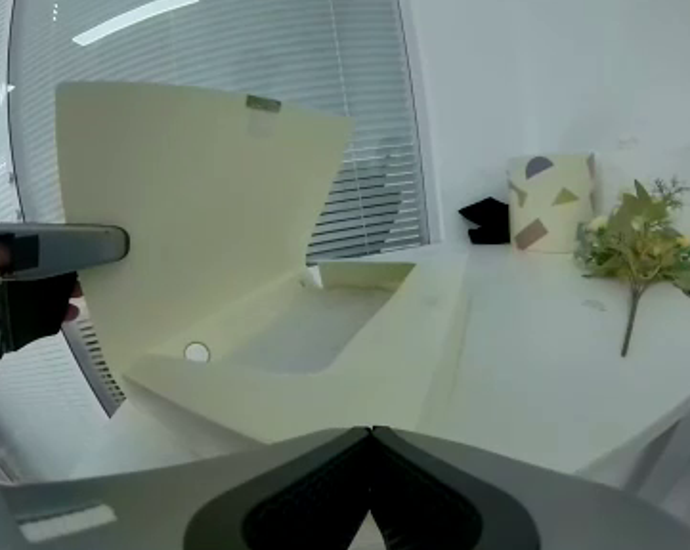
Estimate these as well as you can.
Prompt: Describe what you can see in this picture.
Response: A pale yellow box stands open on a white table, with a gripper beside its raised flap, and a sprig of leaves and a patterned cylinder-like object sit to the right in front of a white wall and a window with blinds.

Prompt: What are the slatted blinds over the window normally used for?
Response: They are used to control light and give privacy.

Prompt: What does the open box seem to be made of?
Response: It seems to be made of cardboard or stiff paper.

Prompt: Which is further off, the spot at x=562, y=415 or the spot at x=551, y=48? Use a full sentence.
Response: Ranking the spot at x=562, y=415 and the spot at x=551, y=48 by depth, the farther comes out as the spot at x=551, y=48.

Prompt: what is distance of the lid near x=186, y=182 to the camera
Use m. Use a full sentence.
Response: Looking through the camera, the lid near x=186, y=182 is about 0.21 metres away.

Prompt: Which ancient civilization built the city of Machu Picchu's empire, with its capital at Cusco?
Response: The Inca civilization had its capital at Cusco.

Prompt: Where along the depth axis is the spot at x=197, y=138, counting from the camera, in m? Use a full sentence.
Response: From the viewpoint of this photo, the spot at x=197, y=138 is 0.20 metres away.

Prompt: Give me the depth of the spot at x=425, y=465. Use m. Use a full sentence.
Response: In this image, the depth of the spot at x=425, y=465 is roughly 0.07 metres.

